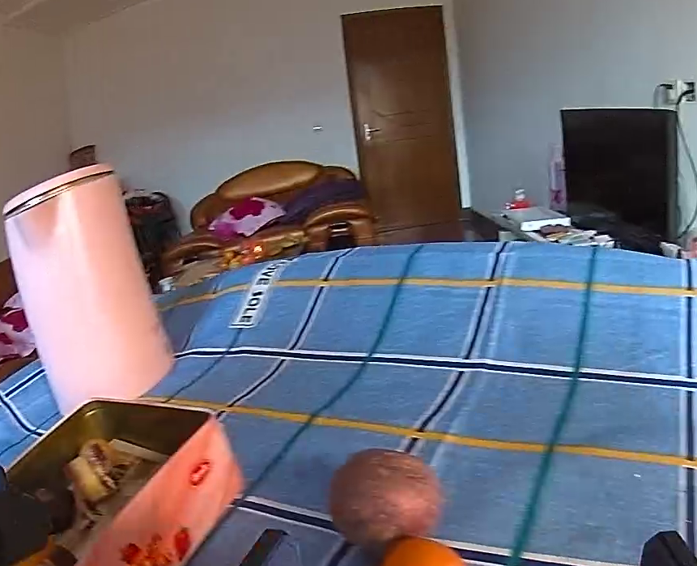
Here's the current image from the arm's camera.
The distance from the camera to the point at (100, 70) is 3.87 meters.
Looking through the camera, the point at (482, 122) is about 3.71 meters away.
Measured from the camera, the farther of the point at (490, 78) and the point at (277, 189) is the point at (277, 189).
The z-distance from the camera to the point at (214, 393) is 0.40 meters.
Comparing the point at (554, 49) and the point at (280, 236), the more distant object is the point at (280, 236).
